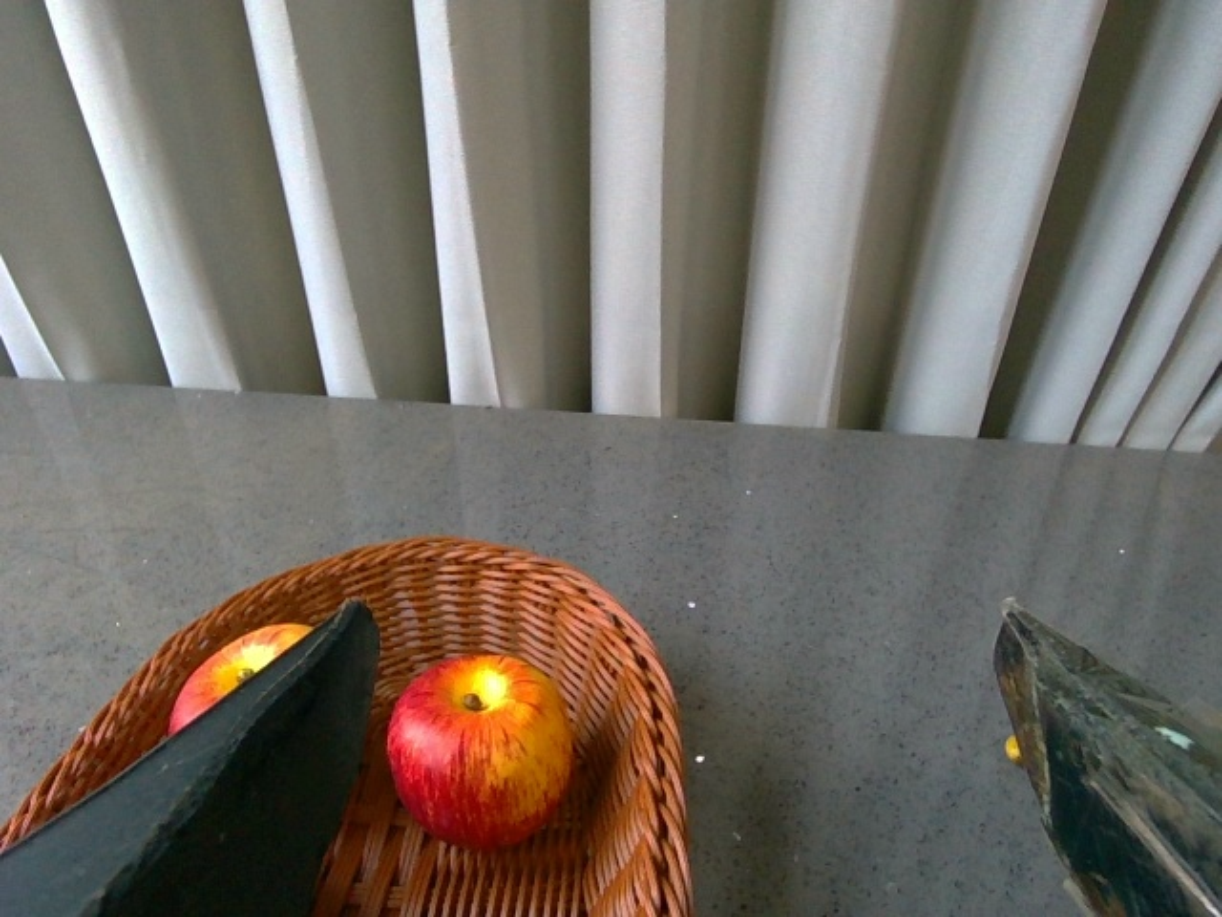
Width-wise, the red apple comes in at 7.4 cm.
